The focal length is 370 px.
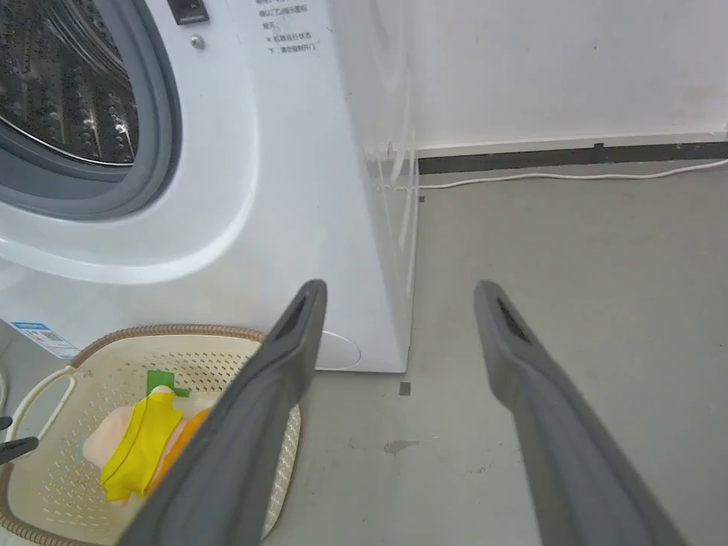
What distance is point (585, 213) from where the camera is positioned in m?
0.703

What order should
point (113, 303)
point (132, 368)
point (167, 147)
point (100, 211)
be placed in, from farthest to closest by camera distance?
point (132, 368)
point (113, 303)
point (100, 211)
point (167, 147)

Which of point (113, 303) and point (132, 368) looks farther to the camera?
point (132, 368)

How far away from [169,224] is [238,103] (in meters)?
0.173

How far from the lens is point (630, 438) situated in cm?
43.9

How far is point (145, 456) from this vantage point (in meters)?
0.441

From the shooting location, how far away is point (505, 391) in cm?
8.5

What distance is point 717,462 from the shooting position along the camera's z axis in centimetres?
40.1

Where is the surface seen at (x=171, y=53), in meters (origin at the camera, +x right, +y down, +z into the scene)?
(-0.133, -0.153, 0.260)

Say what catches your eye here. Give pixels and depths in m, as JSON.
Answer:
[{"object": "steel drum", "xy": [36, 76], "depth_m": 0.425}]

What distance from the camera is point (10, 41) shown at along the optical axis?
40.4 cm

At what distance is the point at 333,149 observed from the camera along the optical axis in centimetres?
27.2

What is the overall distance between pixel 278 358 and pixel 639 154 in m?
0.942

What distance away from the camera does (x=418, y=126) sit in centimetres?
80.4

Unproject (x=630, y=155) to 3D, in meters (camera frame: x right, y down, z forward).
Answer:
(0.576, -0.255, 0.750)

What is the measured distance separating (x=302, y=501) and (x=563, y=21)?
85.9cm

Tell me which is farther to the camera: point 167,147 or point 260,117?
point 167,147

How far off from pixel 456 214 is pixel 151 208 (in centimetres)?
57.1
